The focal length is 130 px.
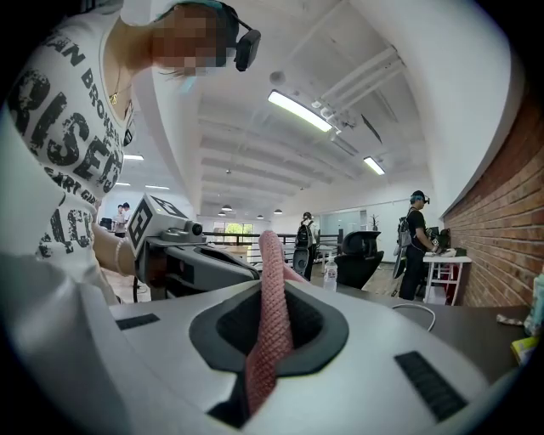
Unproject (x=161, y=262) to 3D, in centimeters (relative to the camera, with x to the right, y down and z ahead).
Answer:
(-12.4, 5.2, 11.0)

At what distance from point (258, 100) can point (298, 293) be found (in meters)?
2.731

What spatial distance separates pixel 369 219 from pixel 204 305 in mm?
5695

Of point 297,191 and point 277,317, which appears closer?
point 277,317

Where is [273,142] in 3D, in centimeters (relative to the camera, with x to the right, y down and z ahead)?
(-1.2, -193.0, 308.8)

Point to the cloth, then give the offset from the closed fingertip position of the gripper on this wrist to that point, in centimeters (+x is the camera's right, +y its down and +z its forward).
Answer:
(272, 281), offset (0.6, -0.5, -2.1)

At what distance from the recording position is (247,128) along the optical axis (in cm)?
252.6

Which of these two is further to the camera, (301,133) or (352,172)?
(352,172)

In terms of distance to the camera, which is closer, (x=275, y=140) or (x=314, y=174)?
(x=275, y=140)

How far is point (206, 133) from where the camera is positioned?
2.672 metres

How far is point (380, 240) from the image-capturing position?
12.719 ft

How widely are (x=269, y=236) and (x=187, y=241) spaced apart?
11.9cm

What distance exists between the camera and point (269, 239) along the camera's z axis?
11.2 cm

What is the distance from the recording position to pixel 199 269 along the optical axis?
0.101 meters

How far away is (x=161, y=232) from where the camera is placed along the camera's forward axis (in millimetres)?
127

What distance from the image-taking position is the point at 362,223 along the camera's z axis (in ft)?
15.102

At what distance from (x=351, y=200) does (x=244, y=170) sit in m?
4.471

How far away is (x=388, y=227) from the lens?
11.895 feet
